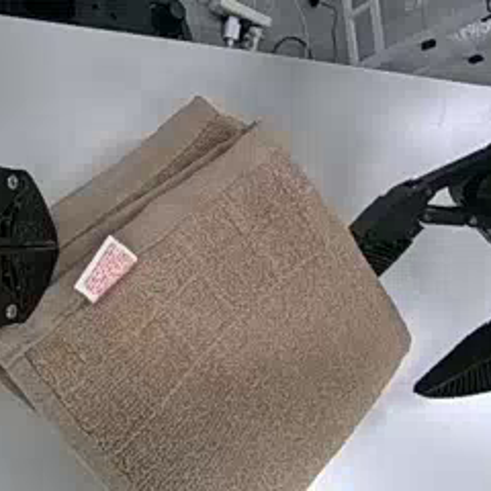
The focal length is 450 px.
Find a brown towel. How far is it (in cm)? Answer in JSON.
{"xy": [205, 381], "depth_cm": 20.2}
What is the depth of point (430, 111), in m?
0.413
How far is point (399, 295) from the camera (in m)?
0.362
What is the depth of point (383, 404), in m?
0.338
